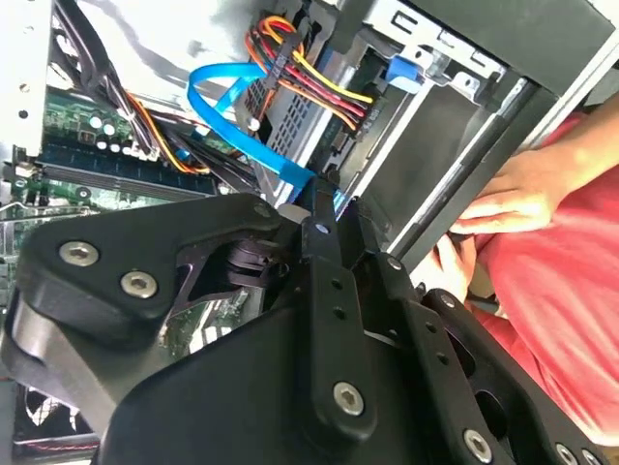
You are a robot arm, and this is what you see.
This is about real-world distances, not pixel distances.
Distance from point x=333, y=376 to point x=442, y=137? 0.208 m or so.
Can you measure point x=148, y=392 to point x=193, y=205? Straight line: 0.051 m.
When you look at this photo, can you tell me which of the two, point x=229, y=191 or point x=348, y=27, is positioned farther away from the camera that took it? Point x=229, y=191 is the farther one.
